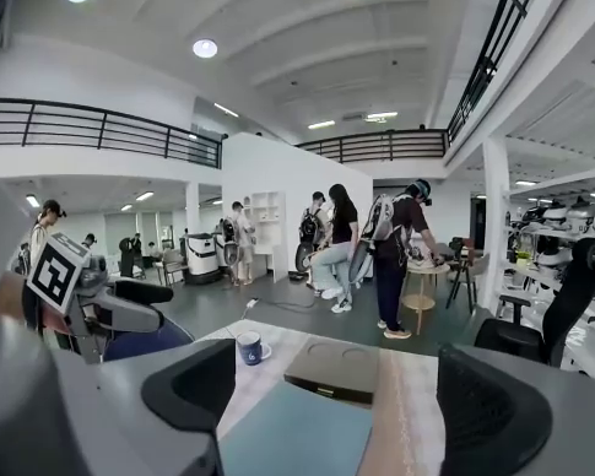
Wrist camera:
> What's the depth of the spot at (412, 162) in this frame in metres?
3.97
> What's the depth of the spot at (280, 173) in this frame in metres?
4.05
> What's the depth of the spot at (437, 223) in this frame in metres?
4.54
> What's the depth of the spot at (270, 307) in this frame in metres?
2.60
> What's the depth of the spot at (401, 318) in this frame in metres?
1.85
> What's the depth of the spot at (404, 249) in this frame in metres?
1.41
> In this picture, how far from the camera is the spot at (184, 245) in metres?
3.87
